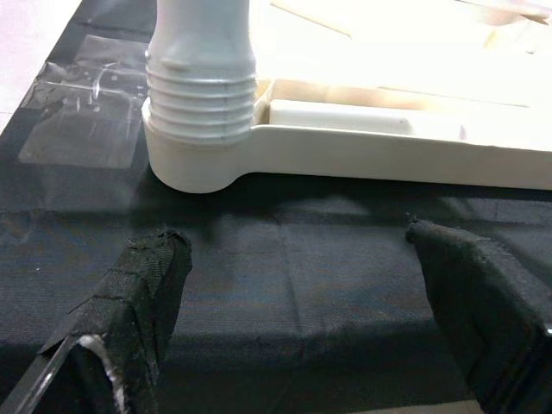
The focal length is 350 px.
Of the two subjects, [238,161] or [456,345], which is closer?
[456,345]

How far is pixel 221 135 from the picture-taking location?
0.495 feet

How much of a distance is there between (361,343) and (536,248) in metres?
0.132

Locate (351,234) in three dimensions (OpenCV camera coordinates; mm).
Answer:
(37, 14, 178)

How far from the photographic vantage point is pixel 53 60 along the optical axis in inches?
8.50

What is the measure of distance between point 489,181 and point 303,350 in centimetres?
17.1

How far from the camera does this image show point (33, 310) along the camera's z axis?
0.122 meters

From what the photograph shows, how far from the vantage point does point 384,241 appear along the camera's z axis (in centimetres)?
17.8

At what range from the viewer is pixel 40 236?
141 mm

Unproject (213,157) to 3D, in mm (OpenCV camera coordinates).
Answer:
(-30, -23, 161)

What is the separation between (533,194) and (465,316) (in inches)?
8.43

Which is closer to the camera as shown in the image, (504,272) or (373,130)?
(504,272)

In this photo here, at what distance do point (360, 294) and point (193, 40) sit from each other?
0.123 metres

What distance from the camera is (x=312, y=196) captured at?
7.50 inches

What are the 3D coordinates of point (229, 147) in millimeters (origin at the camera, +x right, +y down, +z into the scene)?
(-22, -27, 161)

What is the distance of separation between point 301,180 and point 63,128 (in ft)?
0.427

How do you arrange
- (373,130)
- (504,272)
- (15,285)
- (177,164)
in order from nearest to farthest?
(504,272) → (15,285) → (177,164) → (373,130)

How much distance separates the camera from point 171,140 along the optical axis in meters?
0.151

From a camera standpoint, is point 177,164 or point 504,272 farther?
point 177,164

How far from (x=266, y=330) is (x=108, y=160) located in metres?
0.115

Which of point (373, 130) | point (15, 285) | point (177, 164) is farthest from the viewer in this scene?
point (373, 130)

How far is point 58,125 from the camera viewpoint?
0.185 metres

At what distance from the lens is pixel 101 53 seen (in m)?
0.238
